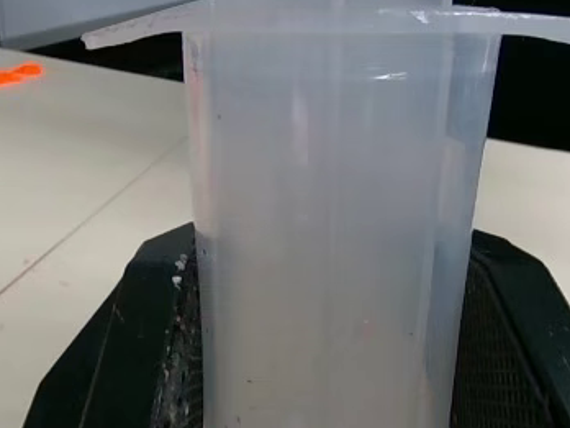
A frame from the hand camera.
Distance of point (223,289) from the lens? About 81 mm
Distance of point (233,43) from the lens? About 71 mm
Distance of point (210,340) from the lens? About 85 mm
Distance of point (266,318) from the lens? About 78 mm
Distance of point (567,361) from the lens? About 66 mm
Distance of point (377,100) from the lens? About 70 mm
